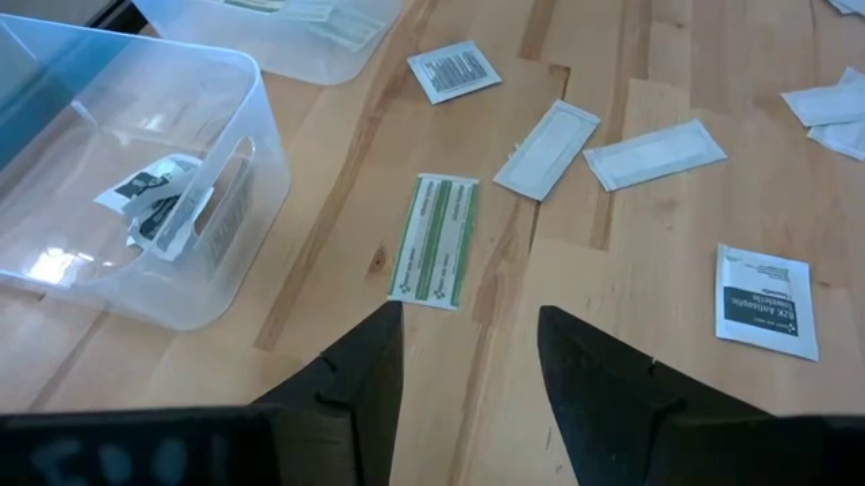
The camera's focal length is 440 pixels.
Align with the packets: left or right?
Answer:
right
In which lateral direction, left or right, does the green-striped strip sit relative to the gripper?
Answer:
left
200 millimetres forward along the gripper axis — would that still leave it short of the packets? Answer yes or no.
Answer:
no
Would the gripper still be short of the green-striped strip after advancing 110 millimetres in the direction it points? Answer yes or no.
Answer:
yes
